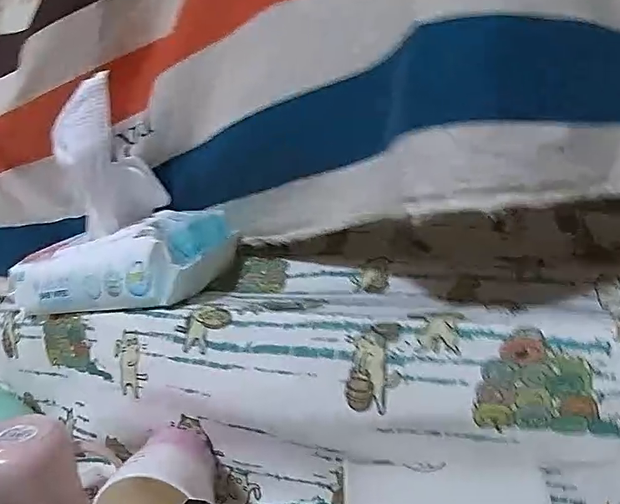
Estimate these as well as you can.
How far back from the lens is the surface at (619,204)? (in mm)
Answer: 391 mm
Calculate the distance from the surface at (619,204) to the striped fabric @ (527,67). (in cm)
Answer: 21.8 cm
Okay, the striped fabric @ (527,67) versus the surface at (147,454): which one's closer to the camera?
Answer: the striped fabric @ (527,67)
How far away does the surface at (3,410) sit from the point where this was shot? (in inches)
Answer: 17.0 in
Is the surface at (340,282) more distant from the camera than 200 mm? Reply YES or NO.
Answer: YES
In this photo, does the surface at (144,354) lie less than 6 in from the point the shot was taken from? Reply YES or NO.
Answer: NO
